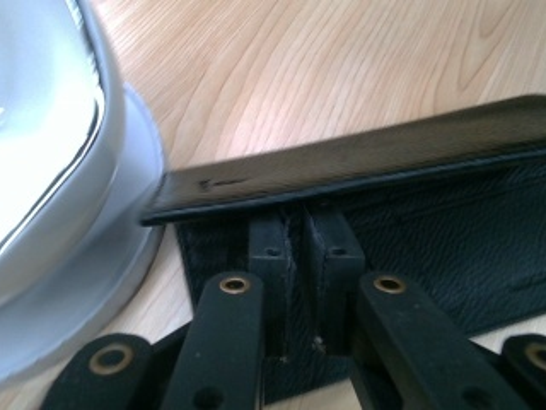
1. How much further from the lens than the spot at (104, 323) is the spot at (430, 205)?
It's 2.9 centimetres deeper.
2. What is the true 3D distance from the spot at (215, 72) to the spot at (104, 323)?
approx 14.3 centimetres
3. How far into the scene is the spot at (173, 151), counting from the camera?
I'd say 18.5 centimetres.
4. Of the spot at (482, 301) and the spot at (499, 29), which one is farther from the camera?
Farther: the spot at (499, 29)
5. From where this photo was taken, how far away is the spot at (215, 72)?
Around 20.9 centimetres.
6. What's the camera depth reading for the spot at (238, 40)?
22.1 centimetres or so.
